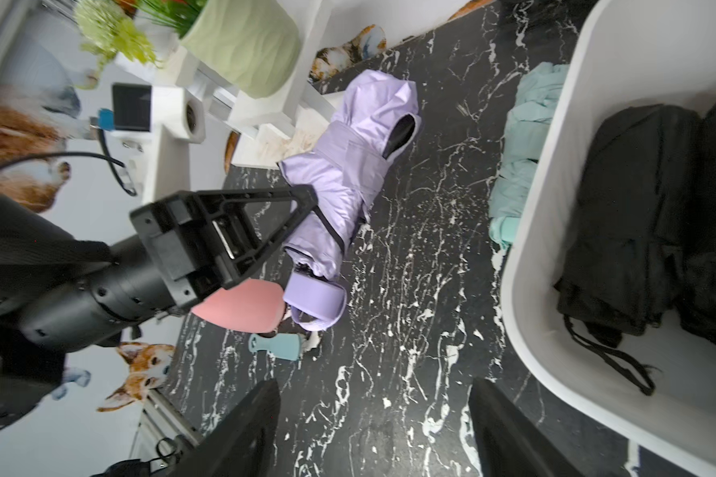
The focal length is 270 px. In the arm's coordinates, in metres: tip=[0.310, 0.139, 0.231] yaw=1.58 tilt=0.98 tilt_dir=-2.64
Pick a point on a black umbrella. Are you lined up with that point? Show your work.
Black umbrella: at (635, 212)
Spot straight below the gripper: (504, 366)
Error right in the image ≈ 0.112 m
Error up in the image ≈ 0.100 m
Image right, in the arm's axes = (cos(yaw), sin(yaw)) = (cos(1.58), sin(1.58)) = (-0.009, 1.000)
Image up, in the arm's axes = (-sin(yaw), cos(yaw)) = (-1.000, -0.009)
Move = error right * image right + error up * image up = 0.112 * (-0.009, 1.000) + 0.100 * (-1.000, -0.009) = (-0.101, 0.111) m
Goal = tip + move = (0.310, 0.139) + (-0.101, 0.111) = (0.209, 0.250) m
Distance to move = sqrt((-0.101)^2 + 0.111^2) = 0.150 m
Lined up (within 0.02 m)? 0.150 >= 0.02, so no
